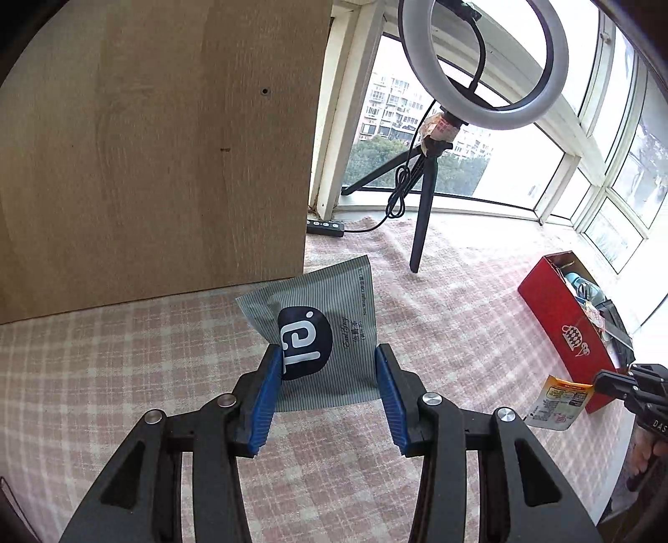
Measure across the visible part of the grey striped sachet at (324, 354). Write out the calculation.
Real size ≈ 6.7 cm
Endpoints: (301, 276), (339, 405)
Size in the image = √((339 - 301)² + (405 - 276)²) = 134 px
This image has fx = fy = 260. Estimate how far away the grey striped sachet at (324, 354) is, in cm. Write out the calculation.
Depth = focal length × real size / size in the image = 260 × 6.7 / 134 = 13.0 cm
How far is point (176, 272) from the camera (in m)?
0.239
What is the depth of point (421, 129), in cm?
25.9
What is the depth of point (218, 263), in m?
0.255
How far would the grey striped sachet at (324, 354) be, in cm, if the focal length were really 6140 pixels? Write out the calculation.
Depth = focal length × real size / size in the image = 6140 × 6.7 / 134 = 307.0 cm
